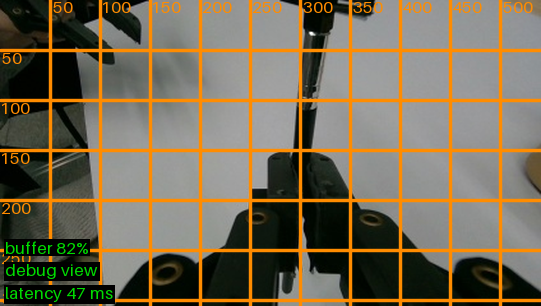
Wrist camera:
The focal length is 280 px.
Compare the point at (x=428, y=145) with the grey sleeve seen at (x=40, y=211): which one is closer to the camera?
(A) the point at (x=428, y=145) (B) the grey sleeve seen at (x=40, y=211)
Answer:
A
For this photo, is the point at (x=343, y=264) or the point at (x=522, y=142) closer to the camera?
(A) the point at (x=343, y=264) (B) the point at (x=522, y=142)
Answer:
A
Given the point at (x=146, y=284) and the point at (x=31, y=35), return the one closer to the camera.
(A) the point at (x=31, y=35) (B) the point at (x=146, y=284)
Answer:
B
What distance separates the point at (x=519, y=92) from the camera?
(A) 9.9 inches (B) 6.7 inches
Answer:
A
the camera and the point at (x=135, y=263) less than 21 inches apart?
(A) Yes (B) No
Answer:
A
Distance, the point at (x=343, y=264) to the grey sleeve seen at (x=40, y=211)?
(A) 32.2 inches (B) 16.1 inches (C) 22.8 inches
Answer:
B
